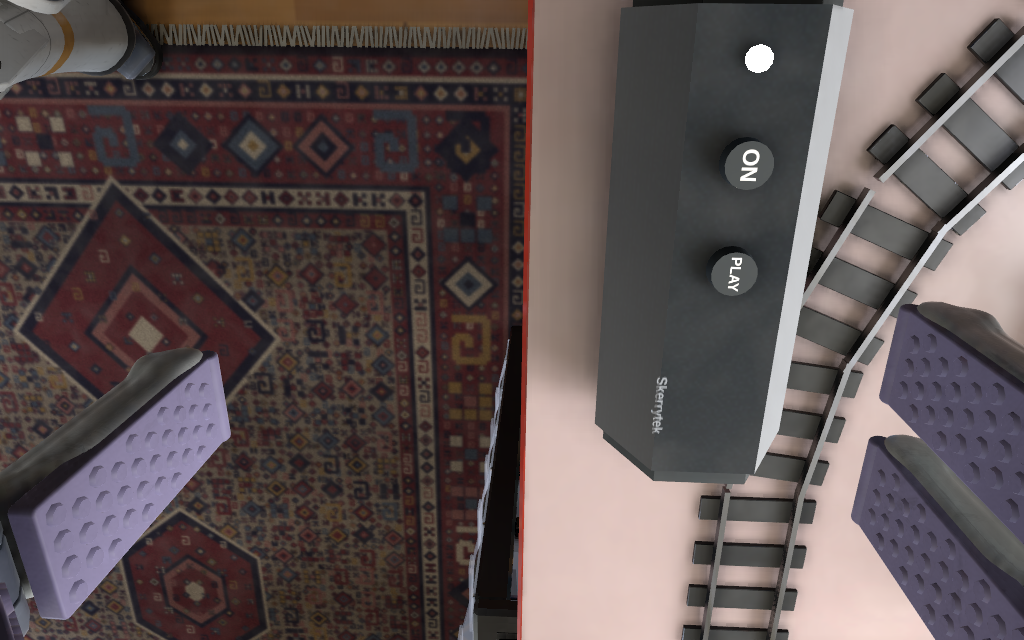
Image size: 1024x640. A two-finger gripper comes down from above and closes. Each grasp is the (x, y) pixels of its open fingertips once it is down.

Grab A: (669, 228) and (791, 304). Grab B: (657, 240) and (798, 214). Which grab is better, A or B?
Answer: A

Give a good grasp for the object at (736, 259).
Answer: [[688, 299], [775, 235]]

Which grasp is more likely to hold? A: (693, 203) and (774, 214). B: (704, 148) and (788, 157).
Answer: B

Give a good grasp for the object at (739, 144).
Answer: [[711, 209], [779, 113]]

